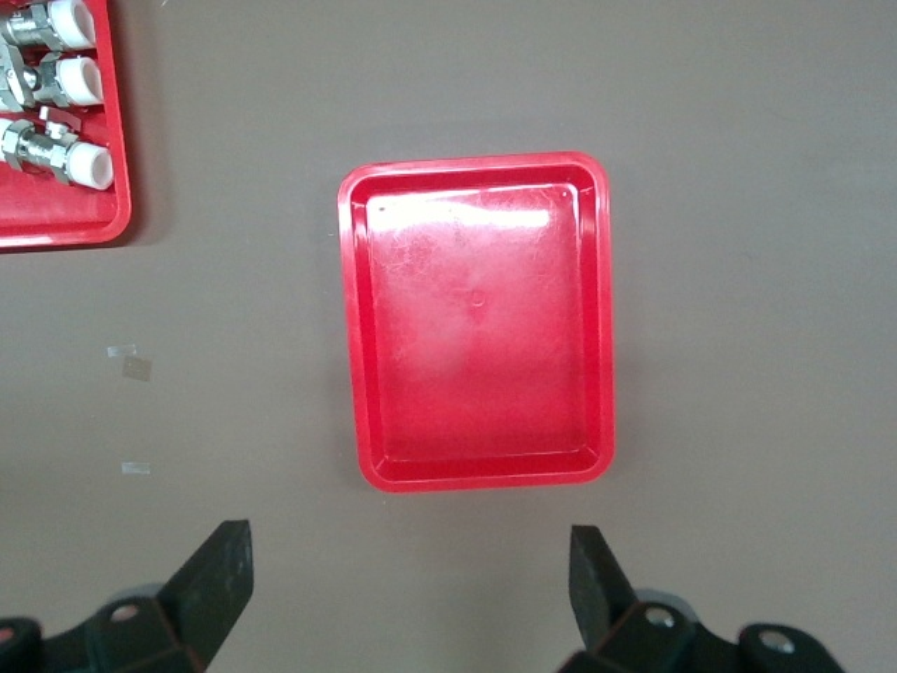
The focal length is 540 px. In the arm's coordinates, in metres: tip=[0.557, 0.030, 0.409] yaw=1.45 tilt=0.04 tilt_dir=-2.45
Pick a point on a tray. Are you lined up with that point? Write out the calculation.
Tray: at (478, 258)
Where the gripper would land: (448, 359)
Gap right in the image ≈ 0.033 m
Gap up in the image ≈ 0.105 m
Image right, in the arm's axes = (cos(yaw), sin(yaw)) = (cos(1.45), sin(1.45)) = (0.121, 0.993)
Image up, in the arm's axes = (-sin(yaw), cos(yaw)) = (-0.993, 0.121)
Move = gap right * image right + gap up * image up = 0.033 * (0.121, 0.993) + 0.105 * (-0.993, 0.121) = (-0.100, 0.045) m
Goal = tip + move = (0.557, 0.030) + (-0.100, 0.045) = (0.457, 0.075) m
Distance to move = sqrt((-0.100)^2 + 0.045^2) = 0.110 m
Lined up (within 0.02 m)? 0.110 >= 0.02, so no
